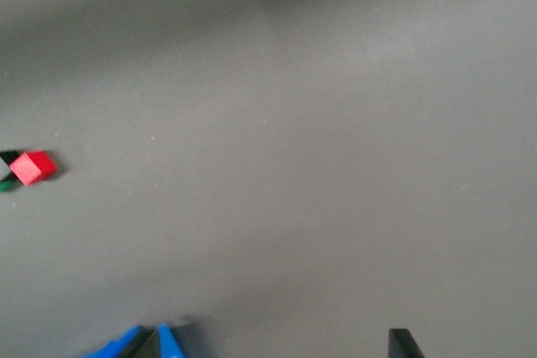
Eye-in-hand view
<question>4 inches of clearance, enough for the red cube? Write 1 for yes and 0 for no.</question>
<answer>1</answer>
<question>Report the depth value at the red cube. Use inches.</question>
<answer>approximately 21.8 inches</answer>
